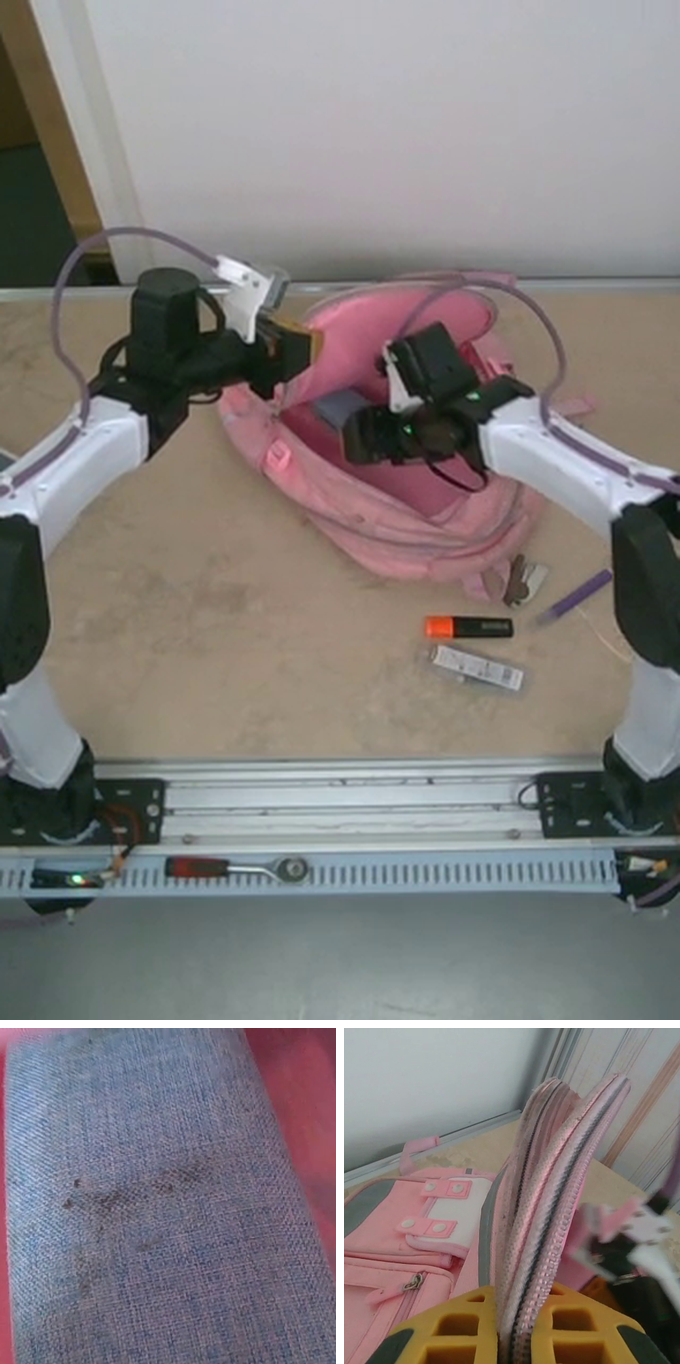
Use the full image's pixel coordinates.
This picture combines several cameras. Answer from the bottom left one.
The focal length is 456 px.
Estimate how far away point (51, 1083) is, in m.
0.10
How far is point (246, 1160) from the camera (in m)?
0.10
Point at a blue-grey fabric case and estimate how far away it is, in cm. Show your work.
Location: (163, 1308)
Edge pixels: (11, 1273), (322, 1248)
Span in the image = √((322 − 11)² + (1273 − 1248)²) = 312 px
Actual span ≈ 6.1 cm
Depth = focal length × actual span ÷ span in the image = 456 × 6.1 ÷ 312 = 8.9 cm
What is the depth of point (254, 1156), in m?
0.10
